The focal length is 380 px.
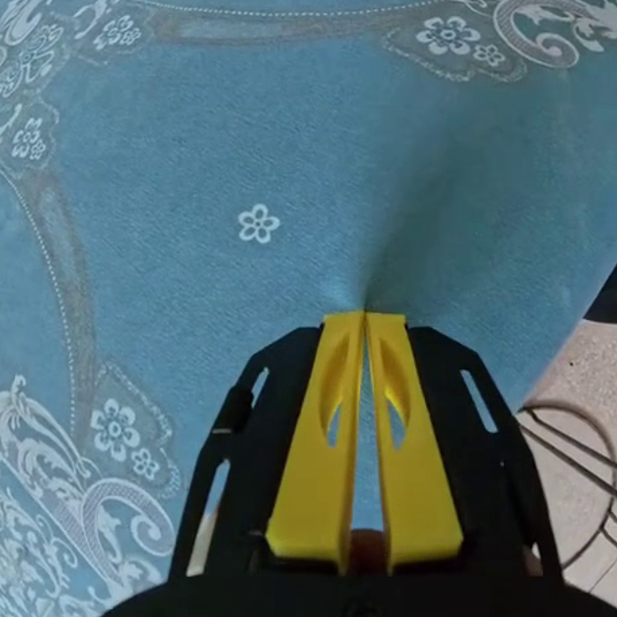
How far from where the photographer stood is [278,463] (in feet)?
0.246

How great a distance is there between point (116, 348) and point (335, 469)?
0.461 ft

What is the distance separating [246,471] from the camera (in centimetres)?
7.4

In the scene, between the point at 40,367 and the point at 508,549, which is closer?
the point at 508,549

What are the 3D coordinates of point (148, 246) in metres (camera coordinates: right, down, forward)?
(-0.075, -0.029, 0.169)

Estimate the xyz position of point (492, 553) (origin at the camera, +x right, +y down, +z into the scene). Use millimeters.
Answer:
(31, 43, 52)

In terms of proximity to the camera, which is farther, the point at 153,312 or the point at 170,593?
the point at 153,312

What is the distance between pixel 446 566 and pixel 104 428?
176 mm

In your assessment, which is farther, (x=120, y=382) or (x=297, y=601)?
(x=120, y=382)

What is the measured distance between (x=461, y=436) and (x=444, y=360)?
0.025m

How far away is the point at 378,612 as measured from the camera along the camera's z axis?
4.4cm

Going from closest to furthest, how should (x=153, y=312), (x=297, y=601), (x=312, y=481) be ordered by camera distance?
(x=297, y=601) < (x=312, y=481) < (x=153, y=312)

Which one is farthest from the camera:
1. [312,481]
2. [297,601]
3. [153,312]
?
[153,312]

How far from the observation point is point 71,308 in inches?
7.02

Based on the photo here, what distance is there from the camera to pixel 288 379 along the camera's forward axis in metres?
0.095

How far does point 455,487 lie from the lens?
0.214ft

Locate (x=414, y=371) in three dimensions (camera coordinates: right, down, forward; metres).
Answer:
(0.027, 0.016, 0.094)

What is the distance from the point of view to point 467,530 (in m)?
0.057

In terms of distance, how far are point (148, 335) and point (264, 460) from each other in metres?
0.114

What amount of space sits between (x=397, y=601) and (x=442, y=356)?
0.065 metres

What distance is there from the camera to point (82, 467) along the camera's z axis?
0.584 ft

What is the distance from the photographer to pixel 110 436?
173 mm
